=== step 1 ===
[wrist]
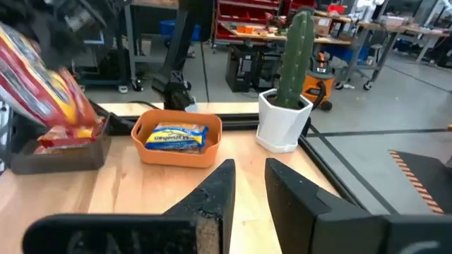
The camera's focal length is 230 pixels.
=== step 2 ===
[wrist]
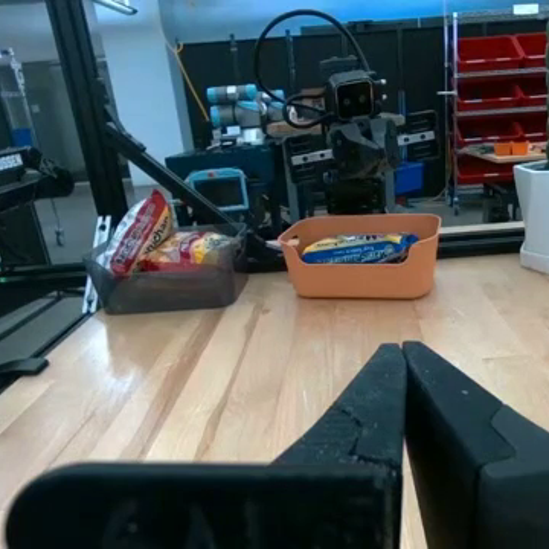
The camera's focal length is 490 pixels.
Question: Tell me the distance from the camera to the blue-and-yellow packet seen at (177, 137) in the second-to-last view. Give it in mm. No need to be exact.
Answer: The camera is 516 mm from the blue-and-yellow packet seen at (177, 137) in the second-to-last view.

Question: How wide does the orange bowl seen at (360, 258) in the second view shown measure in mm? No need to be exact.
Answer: About 185 mm.

